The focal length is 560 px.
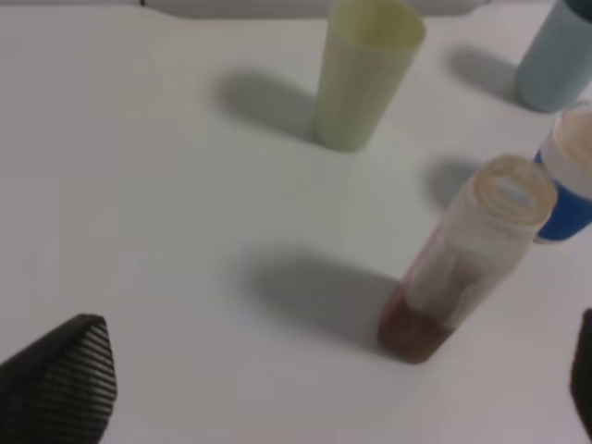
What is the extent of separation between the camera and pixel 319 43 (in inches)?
21.24

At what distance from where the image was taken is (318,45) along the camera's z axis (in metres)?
0.536

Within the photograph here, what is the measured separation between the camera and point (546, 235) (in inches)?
16.09

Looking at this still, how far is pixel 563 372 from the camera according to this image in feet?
1.167

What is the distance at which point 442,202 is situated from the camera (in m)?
0.424

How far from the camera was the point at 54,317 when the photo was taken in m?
0.314

